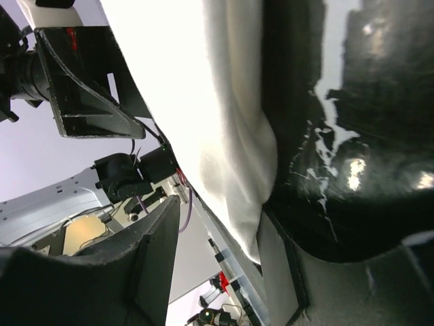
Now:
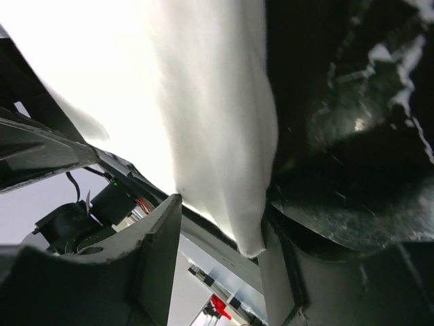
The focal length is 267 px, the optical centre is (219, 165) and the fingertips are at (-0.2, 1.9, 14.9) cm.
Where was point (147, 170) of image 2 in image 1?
[182, 158]
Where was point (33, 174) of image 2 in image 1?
[99, 132]
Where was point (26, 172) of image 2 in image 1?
[95, 129]
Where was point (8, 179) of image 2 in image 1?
[83, 129]
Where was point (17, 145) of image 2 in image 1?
[96, 109]
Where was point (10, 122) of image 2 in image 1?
[95, 93]
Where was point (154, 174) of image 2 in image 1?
[186, 164]
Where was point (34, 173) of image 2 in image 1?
[100, 131]
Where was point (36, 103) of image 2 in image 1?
[122, 79]
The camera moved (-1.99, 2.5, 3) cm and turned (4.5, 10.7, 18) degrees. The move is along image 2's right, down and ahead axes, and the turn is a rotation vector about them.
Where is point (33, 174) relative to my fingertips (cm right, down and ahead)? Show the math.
In image 1: (99, 132)
Lens distortion: small
With the camera's turn undone = (99, 132) rotated by (-4.5, -10.7, -18) degrees = (32, 202)
Shift in y = 202 - 174 = 28 px
Pixels from centre = 202 - 165 = 37 px
Depth = (focal length * move down - pixels from centre * move ahead) / shift = (267 * 2.5 - 37 * 3) / 28 = (667.5 - 111) / 28 = 556.5 / 28 = 19.9 cm
Right of the camera ~ -14.1 cm
Down from the camera ~ 0.7 cm
Offset = (right, down, depth) - fingertips = (-14.1, 0.7, 19.9) - (-0.2, 1.9, 14.9) = (-13.9, -1.2, 5.0) cm
Is that point where the fingertips would close? no
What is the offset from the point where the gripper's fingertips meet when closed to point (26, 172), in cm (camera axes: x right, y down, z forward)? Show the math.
In image 1: (95, 129)
Lens distortion: small
With the camera's turn undone = (95, 129) rotated by (-4.5, -10.7, -18) degrees = (26, 200)
Shift in y = 200 - 172 = 28 px
Pixels from centre = 200 - 165 = 35 px
Depth = (focal length * move down - pixels from centre * move ahead) / shift = (267 * 2.5 - 35 * 3) / 28 = (667.5 - 105) / 28 = 562.5 / 28 = 20.1 cm
Right of the camera ~ -14.8 cm
Down from the camera ~ 0.5 cm
Offset = (right, down, depth) - fingertips = (-14.8, 0.5, 20.1) - (-0.2, 1.9, 14.9) = (-14.6, -1.4, 5.2) cm
Is that point where the fingertips would close? no
